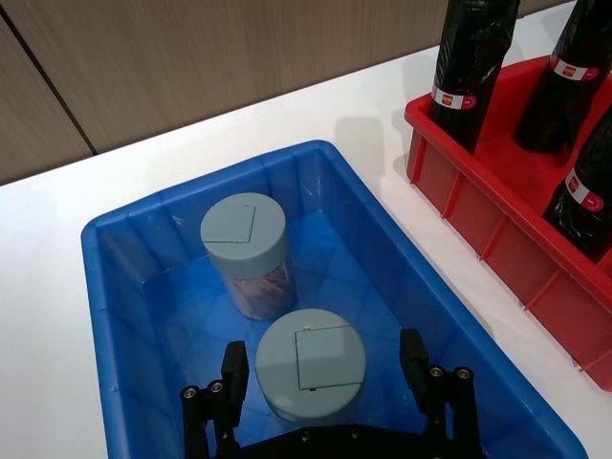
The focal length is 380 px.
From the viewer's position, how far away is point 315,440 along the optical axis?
0.13 m

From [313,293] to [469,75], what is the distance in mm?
181

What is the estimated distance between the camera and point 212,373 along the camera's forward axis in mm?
242

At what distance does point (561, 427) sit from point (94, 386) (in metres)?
0.26

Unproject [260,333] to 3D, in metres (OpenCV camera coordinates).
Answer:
(-0.032, 0.074, 0.257)

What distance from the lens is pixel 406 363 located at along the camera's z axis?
0.16 meters

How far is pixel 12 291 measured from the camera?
0.29 metres

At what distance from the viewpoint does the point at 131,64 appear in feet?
1.15

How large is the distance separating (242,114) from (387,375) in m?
0.31

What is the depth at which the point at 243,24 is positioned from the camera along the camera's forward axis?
0.37m

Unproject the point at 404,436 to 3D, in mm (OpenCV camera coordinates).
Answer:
(34, 75, 132)

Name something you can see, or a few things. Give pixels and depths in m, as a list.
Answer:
- blue box [124,316]: 0.215 m

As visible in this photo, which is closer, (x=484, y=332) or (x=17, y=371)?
(x=484, y=332)

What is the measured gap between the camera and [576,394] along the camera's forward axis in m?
0.23

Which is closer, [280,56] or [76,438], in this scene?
[76,438]

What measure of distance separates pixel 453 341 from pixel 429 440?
0.07 metres

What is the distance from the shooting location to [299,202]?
30.2 cm

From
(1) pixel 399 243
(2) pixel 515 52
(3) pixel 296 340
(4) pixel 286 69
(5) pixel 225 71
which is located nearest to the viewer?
(3) pixel 296 340
